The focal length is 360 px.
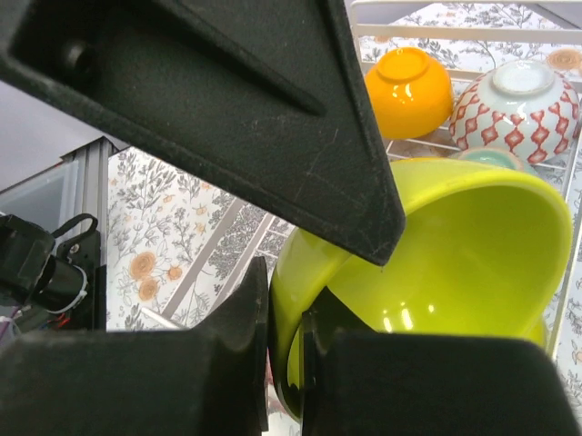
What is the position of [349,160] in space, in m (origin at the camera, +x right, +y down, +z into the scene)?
(0.012, -0.013, 0.076)

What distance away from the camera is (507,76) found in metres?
0.327

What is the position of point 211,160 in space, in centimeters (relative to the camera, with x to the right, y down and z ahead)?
(-1.6, -1.2, 7.0)

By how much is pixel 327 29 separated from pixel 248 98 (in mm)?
21

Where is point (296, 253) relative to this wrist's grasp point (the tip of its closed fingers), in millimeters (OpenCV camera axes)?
(3, -9, -41)

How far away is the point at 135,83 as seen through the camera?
6.3cm

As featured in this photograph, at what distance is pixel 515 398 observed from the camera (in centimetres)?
3.0

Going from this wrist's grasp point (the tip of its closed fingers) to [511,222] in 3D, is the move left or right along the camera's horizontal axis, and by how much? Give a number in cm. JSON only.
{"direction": "right", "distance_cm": 8.5}

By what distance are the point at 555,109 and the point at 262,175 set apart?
34.9 centimetres

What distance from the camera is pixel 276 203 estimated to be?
0.073m

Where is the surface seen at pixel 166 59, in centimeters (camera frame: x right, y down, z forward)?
(-2.3, -3.0, 6.4)

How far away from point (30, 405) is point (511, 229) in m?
0.152

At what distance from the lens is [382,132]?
398 mm

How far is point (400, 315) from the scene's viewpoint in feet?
0.570

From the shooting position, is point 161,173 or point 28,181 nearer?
point 161,173

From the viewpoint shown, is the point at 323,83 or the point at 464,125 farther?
the point at 464,125

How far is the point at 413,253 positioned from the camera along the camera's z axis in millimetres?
168

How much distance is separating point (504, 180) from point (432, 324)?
0.095 meters

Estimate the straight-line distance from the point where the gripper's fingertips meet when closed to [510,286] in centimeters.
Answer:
9.7

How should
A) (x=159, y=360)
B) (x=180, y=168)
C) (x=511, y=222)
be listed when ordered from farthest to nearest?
(x=511, y=222) > (x=180, y=168) > (x=159, y=360)

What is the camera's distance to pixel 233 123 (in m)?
0.069

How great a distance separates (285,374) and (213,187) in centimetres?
43.2

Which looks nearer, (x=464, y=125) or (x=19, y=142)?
(x=464, y=125)

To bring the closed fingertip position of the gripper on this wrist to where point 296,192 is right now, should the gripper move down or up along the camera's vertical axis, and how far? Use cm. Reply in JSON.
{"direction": "up", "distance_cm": 2.5}

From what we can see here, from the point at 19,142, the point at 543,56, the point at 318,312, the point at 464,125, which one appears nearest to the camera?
the point at 318,312

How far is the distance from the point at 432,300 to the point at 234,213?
0.336 metres

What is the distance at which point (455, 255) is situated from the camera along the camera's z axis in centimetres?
16.3
